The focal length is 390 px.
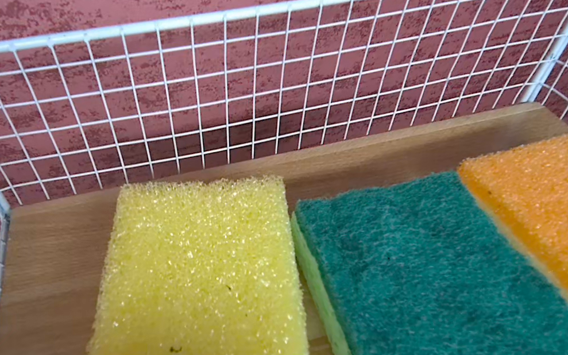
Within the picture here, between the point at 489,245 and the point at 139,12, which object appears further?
the point at 139,12

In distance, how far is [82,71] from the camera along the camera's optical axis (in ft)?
1.077

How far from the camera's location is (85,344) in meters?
0.124

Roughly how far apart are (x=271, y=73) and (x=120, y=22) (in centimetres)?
15.3

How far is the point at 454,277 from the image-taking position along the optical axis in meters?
0.138

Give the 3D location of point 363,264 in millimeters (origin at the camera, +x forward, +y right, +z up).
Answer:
(137, 26, -29)

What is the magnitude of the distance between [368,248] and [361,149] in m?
0.084

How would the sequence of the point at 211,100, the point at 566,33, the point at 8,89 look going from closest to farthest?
the point at 566,33
the point at 8,89
the point at 211,100

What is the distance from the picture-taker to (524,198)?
16.9 centimetres

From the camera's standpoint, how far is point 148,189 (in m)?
0.151

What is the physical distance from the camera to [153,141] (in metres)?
0.400

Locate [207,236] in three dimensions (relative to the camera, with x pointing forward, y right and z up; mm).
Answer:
(136, -28, -20)

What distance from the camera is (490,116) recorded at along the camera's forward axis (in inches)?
9.74

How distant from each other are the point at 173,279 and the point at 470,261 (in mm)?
101

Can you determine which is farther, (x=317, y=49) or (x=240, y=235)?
(x=317, y=49)

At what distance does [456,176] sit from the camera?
17.3cm

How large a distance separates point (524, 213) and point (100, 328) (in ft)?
0.511

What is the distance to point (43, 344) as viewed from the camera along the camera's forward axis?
0.402 feet

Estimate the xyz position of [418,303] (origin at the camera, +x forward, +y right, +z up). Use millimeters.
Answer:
(129, 42, -38)

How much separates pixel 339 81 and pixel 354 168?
0.869 ft

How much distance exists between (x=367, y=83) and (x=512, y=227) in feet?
1.087

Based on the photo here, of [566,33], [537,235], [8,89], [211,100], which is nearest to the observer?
[537,235]

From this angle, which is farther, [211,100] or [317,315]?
[211,100]
